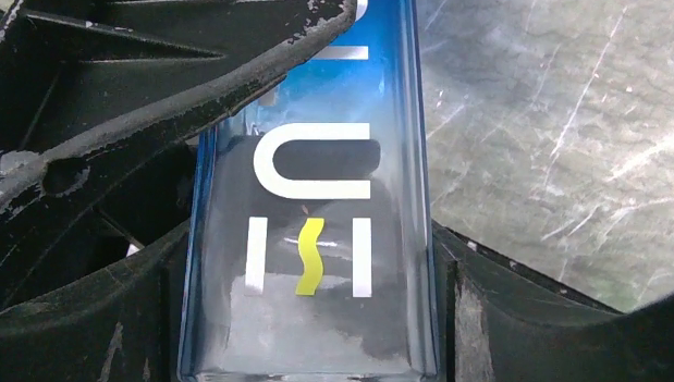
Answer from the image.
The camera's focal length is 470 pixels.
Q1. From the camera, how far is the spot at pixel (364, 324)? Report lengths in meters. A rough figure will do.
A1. 0.11 m

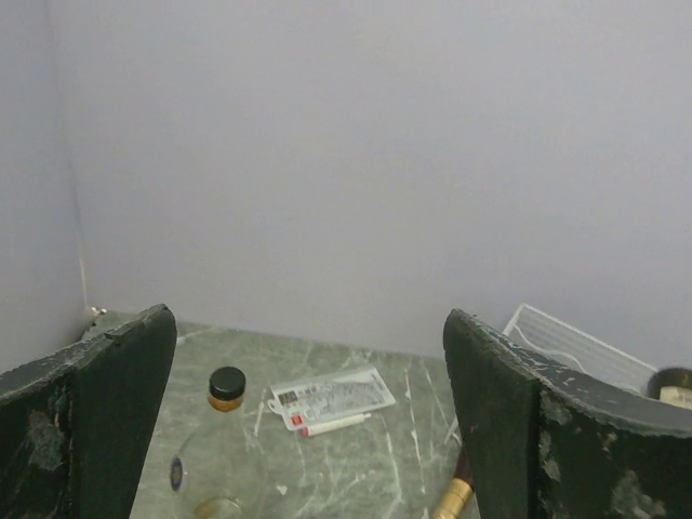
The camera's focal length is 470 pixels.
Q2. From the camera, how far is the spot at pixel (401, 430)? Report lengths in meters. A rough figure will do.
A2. 0.67 m

